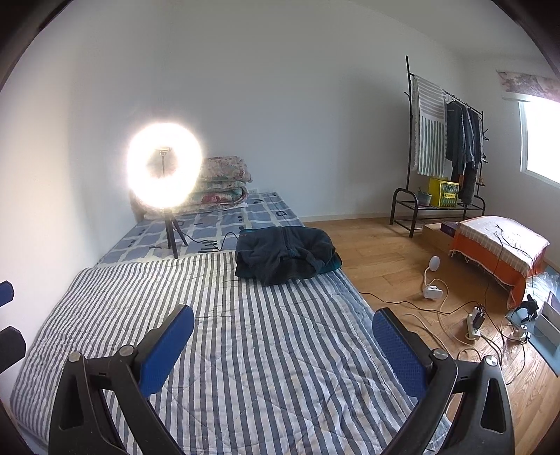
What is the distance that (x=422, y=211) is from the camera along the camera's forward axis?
177.6 centimetres

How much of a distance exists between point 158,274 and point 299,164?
151.7cm

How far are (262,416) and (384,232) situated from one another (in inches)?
73.82

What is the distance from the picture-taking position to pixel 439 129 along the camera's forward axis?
144.6cm

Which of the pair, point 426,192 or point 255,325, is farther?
point 426,192

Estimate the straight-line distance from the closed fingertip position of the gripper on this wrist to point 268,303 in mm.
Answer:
406

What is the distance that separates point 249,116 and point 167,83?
822 millimetres

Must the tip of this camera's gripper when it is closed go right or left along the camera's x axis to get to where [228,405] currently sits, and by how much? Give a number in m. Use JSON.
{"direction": "left", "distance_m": 0.087}

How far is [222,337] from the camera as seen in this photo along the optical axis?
0.411 meters

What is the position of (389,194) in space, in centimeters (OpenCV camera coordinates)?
(116.1, -48.6, 203.0)

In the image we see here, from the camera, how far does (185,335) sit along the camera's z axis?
99 mm

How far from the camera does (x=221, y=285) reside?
58.9 centimetres

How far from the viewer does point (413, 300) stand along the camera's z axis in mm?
956

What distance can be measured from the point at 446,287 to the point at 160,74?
271.0 cm

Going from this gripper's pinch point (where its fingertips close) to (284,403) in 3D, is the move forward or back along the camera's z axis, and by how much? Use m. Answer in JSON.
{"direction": "forward", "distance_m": 0.149}

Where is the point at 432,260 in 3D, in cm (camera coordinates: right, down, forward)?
(103.8, 13.9, 118.4)

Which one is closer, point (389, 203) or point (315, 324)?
point (315, 324)

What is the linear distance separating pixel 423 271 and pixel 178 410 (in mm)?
1491

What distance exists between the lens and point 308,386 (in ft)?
1.006

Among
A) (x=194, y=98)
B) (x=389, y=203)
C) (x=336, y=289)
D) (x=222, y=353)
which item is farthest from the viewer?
(x=389, y=203)

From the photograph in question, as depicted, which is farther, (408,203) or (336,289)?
(408,203)

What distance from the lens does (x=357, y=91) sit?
5.121ft

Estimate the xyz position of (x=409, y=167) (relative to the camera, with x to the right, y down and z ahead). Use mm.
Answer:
(1184, -664, 1618)

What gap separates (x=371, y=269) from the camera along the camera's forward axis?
1252 mm

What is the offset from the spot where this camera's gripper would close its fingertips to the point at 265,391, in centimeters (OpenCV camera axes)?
(-2.5, 22.3, 17.1)

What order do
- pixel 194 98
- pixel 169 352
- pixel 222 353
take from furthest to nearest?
1. pixel 194 98
2. pixel 222 353
3. pixel 169 352

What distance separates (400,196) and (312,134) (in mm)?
1056
